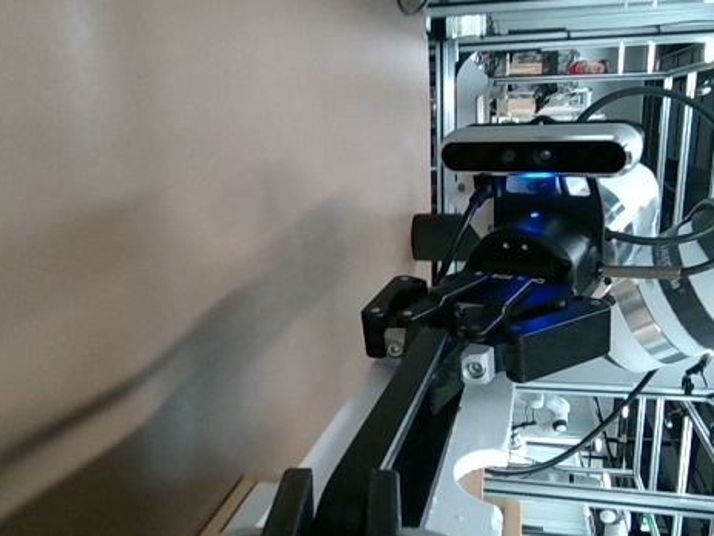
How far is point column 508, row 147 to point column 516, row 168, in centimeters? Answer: 1.3 centimeters
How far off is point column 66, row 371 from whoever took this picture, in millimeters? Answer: 279 millimeters
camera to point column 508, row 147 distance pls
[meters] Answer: 0.325 meters
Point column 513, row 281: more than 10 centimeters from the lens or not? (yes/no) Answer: Yes
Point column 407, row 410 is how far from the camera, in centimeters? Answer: 18.7 centimeters
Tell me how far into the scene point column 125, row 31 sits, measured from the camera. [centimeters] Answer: 31.4 centimeters
